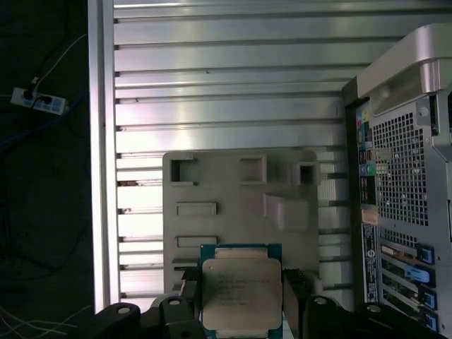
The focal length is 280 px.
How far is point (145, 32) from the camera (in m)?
0.405
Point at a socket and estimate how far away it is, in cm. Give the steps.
Pixel: (57, 106)
Opposite edges: (12, 95), (65, 107)
Size in the image = √((65 − 12)² + (107 − 95)²) = 54 px
True size ≈ 24.1 cm
Distance from the camera = focal length × true size ÷ size in the image = 280 × 24.1 ÷ 54 = 125.0 cm
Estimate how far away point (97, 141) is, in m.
0.399
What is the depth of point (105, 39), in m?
0.404
